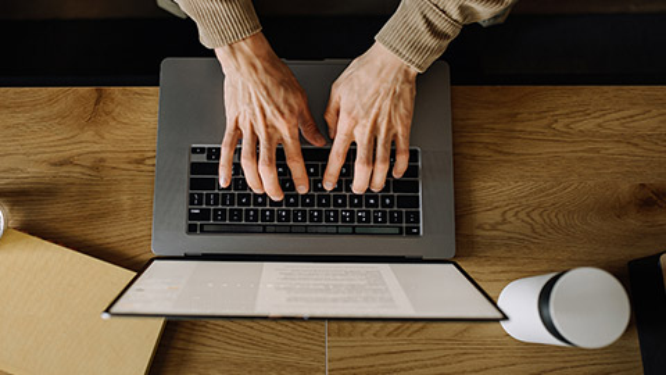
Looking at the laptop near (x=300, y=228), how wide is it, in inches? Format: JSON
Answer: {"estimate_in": 14.0}
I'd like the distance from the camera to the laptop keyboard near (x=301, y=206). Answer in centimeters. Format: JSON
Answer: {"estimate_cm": 59.0}
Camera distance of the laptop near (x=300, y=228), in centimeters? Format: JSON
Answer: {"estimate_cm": 58.7}
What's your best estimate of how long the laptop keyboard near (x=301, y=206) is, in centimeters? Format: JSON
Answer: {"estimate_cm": 27.3}
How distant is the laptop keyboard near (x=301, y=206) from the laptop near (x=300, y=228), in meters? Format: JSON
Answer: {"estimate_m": 0.027}
